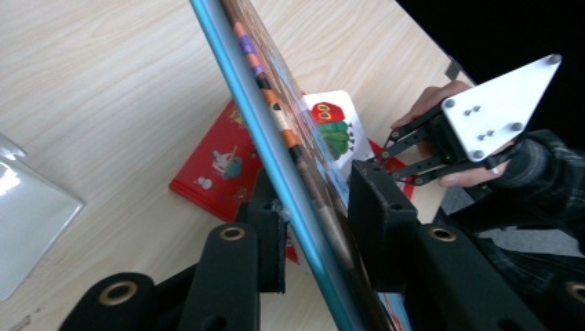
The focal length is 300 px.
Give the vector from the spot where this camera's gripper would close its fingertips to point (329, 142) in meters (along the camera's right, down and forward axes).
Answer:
(0.032, -0.032, 0.222)

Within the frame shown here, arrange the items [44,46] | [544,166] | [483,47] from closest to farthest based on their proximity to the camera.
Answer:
[44,46]
[544,166]
[483,47]

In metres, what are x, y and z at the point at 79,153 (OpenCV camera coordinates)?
(-0.183, -0.010, 0.256)

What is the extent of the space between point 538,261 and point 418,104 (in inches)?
12.34

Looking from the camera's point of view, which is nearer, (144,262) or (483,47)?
(144,262)

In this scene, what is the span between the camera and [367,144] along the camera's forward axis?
0.355 m

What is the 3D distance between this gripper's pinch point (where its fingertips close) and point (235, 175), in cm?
19.2

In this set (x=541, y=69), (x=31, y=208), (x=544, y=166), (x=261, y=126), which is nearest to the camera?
(x=261, y=126)

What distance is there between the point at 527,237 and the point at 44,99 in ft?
5.812

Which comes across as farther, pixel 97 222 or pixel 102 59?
pixel 102 59

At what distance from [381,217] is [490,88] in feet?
0.683

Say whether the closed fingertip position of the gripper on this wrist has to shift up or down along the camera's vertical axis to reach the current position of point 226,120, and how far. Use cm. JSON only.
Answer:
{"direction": "up", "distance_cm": 5.2}

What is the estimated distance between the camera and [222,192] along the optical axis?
284 millimetres

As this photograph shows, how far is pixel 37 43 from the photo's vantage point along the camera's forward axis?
269 mm

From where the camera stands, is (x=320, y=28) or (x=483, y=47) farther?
(x=483, y=47)

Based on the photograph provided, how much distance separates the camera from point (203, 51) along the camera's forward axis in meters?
0.332

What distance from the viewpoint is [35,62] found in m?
0.264

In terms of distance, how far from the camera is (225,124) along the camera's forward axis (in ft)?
1.001

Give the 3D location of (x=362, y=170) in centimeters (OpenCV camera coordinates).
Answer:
(2.3, 0.2, 9.8)

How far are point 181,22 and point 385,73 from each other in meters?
0.282

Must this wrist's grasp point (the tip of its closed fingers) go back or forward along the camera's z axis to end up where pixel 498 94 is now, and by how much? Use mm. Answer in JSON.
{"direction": "forward", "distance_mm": 111}

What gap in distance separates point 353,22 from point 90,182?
397 millimetres

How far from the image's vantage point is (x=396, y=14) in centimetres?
49.0

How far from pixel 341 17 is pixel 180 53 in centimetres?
24.5

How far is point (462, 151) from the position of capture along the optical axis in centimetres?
25.4

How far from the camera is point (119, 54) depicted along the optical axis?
11.61 inches

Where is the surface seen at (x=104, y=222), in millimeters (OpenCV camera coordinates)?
(-156, 48, 248)
